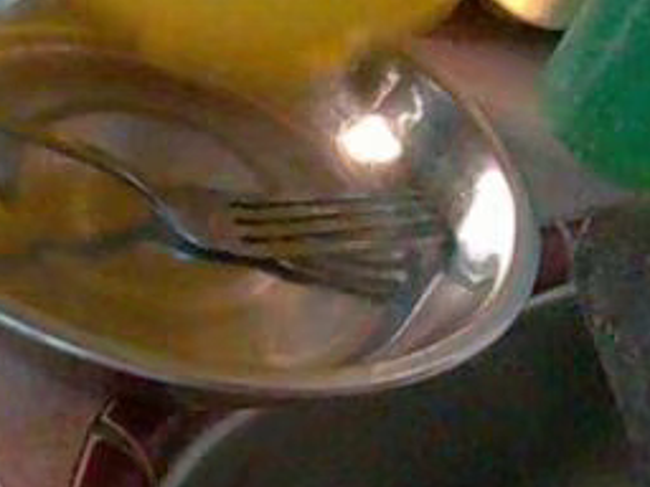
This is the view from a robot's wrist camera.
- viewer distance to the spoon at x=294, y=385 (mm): not in the image
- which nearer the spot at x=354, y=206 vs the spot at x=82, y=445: spot at x=82, y=445
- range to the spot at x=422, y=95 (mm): 260
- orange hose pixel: not in this picture
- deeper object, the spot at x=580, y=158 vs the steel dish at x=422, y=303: spot at x=580, y=158
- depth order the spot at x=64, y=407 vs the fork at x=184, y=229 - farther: fork at x=184, y=229
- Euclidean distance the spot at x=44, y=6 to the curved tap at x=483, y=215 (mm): not in the image
